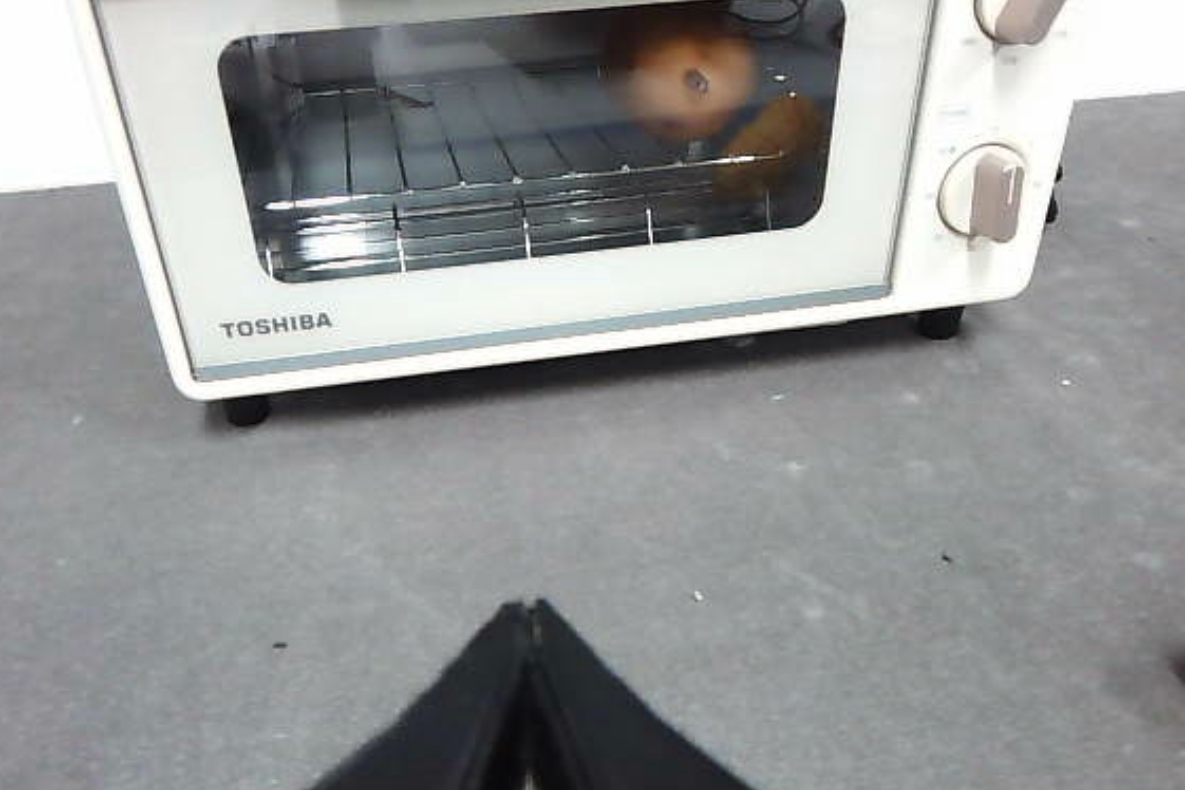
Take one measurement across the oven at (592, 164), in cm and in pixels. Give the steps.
Real span: about 35.2 cm
Endpoints: (117, 164), (1057, 164)
Span in the image = 1057 - 117 = 940 px
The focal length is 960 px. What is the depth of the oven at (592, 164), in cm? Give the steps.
Depth = focal length * real span / span in the image = 960 * 35.2 / 940 = 35.9 cm
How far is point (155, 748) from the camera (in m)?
0.27
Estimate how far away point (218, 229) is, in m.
0.34
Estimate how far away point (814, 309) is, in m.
0.40
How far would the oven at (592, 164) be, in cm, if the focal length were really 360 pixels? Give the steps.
Depth = focal length * real span / span in the image = 360 * 35.2 / 940 = 13.5 cm
